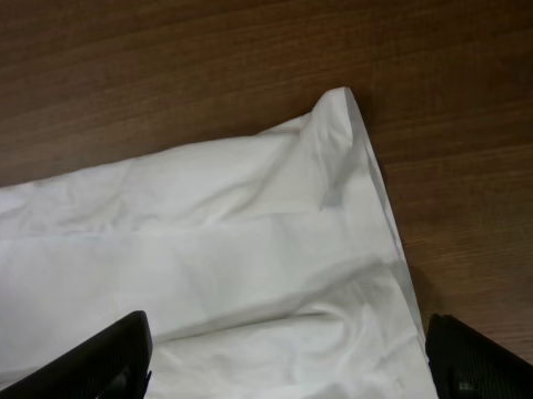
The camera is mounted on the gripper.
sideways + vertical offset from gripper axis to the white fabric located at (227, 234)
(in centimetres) 5.1 centimetres left; 6.0 centimetres down.
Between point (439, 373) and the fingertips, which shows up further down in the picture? Point (439, 373).
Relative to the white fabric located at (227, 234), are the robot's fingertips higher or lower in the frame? Lower.
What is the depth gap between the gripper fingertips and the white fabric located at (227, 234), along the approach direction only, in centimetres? 15.2 centimetres.
